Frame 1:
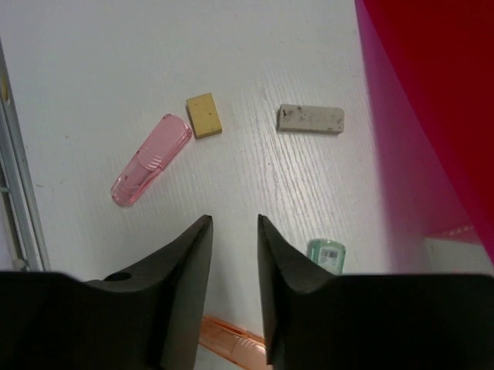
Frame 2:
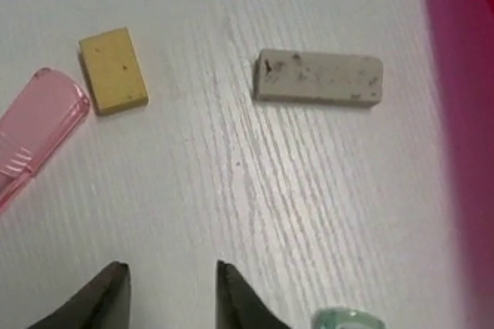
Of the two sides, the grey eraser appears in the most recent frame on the right.
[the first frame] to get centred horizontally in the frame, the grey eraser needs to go left.
